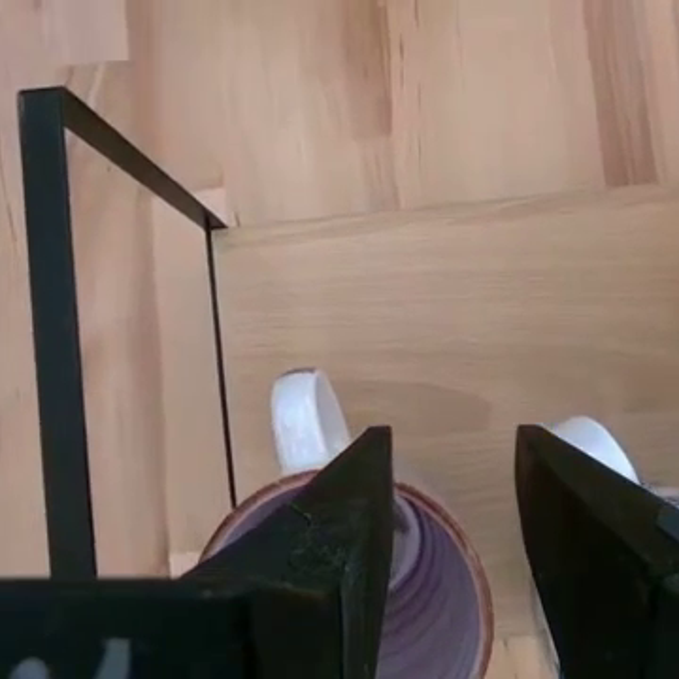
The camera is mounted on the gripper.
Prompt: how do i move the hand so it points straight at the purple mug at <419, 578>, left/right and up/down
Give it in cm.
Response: left by 0.6, down by 7.2

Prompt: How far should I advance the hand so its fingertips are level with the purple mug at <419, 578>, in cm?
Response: 4.9

